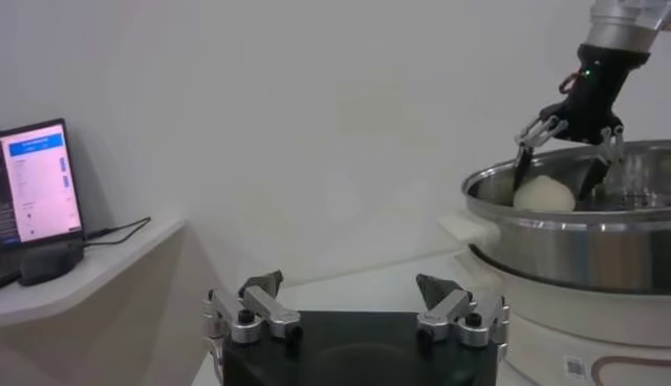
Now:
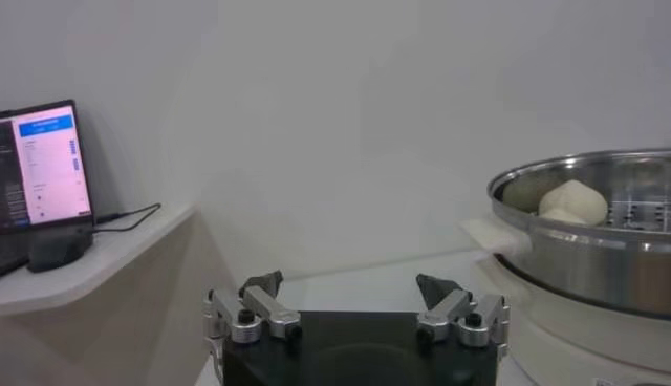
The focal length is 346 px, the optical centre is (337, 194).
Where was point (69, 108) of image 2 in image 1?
[59, 127]
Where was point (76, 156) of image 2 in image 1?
[65, 173]
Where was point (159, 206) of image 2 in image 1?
[149, 219]
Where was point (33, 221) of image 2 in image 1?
[22, 239]
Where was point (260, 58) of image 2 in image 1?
[245, 73]
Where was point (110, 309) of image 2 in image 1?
[101, 326]
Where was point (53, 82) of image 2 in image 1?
[43, 102]
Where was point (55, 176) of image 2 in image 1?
[45, 194]
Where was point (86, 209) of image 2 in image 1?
[76, 225]
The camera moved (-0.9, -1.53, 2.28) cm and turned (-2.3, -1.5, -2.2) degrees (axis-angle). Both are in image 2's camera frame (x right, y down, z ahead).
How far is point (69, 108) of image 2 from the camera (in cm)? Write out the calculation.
Match in image 1: (59, 127)
Lens distortion: small
Without the rotation = (59, 127) rotated by (2.3, 1.5, 2.2) degrees = (74, 104)
Disparity in x = 74 - 69 = 5 px, too small to triangulate
Depth by eye: about 63.8 cm
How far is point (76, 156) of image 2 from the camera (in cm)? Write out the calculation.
Match in image 1: (65, 173)
Lens distortion: small
Without the rotation = (65, 173) rotated by (2.3, 1.5, 2.2) degrees = (80, 149)
Disparity in y = 149 - 156 = -7 px, too small to triangulate
Depth by eye: about 64.5 cm
